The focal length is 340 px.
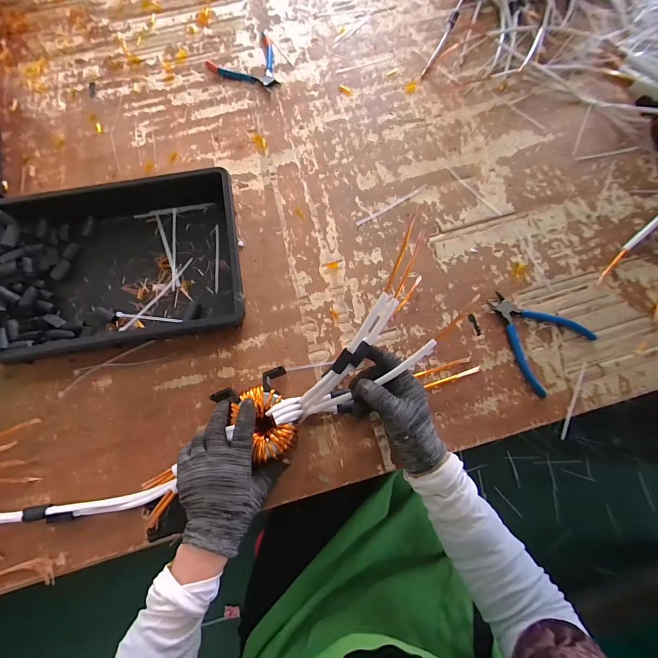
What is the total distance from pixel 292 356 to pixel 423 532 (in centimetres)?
33.3

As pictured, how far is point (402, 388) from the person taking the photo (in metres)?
0.398

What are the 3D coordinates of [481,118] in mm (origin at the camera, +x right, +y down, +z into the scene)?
(268, -370, 598)

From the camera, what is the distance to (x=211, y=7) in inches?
27.23

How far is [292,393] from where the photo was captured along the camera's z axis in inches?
18.41

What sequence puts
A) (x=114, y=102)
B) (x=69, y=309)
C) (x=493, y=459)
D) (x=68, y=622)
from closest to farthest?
(x=69, y=309), (x=114, y=102), (x=68, y=622), (x=493, y=459)

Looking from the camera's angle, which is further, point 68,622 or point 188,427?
point 68,622

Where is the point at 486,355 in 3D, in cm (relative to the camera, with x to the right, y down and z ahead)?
(22.2, 3.7, 47.9)

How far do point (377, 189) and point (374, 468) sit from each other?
430 millimetres

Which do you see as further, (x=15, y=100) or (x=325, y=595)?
(x=15, y=100)

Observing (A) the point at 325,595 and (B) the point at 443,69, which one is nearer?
(A) the point at 325,595

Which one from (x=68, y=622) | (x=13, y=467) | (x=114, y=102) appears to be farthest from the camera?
(x=68, y=622)

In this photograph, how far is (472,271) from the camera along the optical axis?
1.706 feet

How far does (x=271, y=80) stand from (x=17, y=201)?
464 mm

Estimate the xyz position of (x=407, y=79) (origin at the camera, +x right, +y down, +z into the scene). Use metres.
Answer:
(0.145, -0.462, 0.628)

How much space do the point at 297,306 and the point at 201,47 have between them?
0.577 meters

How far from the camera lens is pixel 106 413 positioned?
46.4cm

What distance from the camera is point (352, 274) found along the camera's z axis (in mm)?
523

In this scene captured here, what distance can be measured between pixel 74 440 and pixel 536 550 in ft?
4.470

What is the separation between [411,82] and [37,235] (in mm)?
681

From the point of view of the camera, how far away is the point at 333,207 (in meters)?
0.556

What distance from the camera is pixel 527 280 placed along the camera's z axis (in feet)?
1.692

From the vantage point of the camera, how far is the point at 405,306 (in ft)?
1.645
